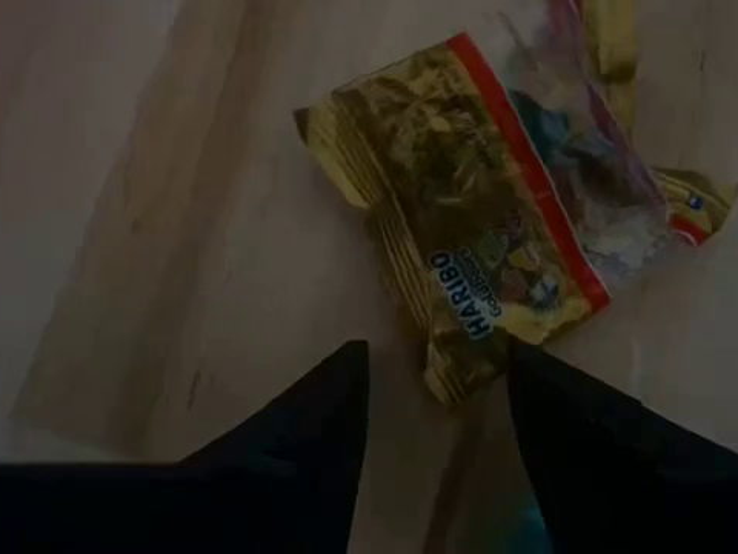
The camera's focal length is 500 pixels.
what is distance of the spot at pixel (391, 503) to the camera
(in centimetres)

About 11.2 centimetres

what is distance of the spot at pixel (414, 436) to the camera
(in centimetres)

About 11.4 centimetres

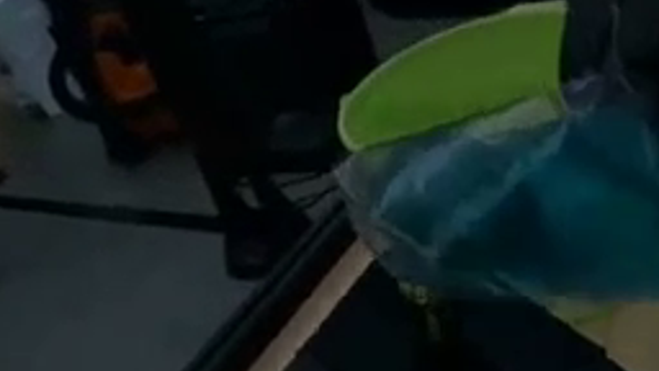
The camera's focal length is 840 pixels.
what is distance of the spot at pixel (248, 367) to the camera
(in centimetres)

About 47.3 centimetres

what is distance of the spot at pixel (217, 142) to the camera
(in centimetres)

About 213.8 centimetres

